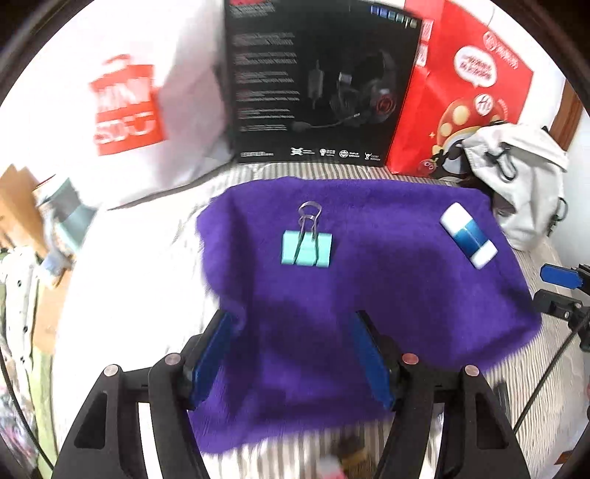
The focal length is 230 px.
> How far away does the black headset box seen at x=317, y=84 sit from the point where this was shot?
The depth at the black headset box seen at x=317, y=84 is 19.5 cm.
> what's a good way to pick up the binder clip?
pinch it gently by its wire handles and lift straight up.
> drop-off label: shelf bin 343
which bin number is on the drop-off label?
it's bin 343.
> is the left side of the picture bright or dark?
it's quite bright, with the white areas there looking washed out.
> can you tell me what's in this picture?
a purple towel with a binder clip and a small white and blue item on it sits on a striped surface, with bags and a headset box behind and black and blue gripper fingers in front.
